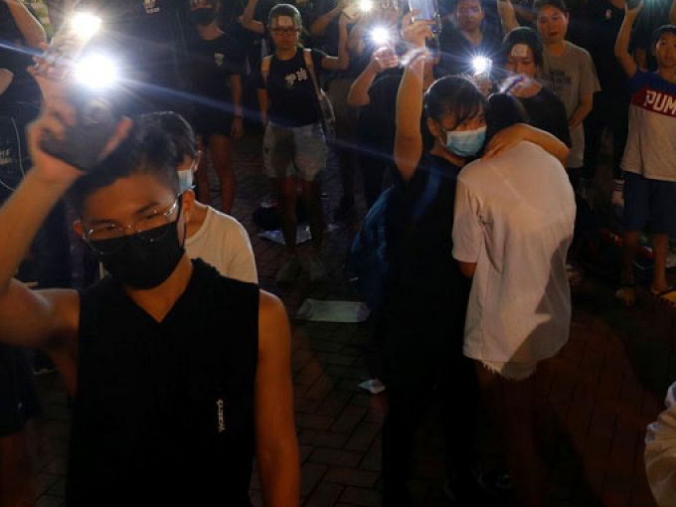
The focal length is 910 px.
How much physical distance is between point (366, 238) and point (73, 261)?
3871mm

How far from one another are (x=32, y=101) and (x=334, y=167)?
480 cm

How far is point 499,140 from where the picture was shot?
3815mm

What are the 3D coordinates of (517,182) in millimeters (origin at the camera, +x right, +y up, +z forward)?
(741, 294, 3672)

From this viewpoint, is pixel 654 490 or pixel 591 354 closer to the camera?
pixel 654 490

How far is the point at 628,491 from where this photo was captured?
4494mm

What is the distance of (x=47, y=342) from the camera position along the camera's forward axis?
2479 mm

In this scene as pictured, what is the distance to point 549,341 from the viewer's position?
377 centimetres

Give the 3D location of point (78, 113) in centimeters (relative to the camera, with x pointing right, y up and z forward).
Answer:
(-51, 28, 189)

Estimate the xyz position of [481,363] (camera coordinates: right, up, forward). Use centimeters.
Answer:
(61, -46, 379)

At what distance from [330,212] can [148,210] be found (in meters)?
6.43

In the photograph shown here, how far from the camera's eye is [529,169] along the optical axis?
3.72m

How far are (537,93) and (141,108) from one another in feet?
7.25

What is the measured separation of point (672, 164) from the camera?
620 cm

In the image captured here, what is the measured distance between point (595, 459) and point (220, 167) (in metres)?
4.04

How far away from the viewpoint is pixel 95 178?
229 cm

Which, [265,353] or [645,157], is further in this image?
[645,157]

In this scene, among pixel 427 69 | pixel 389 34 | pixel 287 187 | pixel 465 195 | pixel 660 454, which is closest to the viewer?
pixel 660 454

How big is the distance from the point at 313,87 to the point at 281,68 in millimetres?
284

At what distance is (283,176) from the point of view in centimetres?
718

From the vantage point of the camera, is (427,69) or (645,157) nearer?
(427,69)

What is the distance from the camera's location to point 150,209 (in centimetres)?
232

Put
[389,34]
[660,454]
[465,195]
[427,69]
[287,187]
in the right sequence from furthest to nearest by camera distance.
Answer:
[287,187]
[389,34]
[427,69]
[465,195]
[660,454]
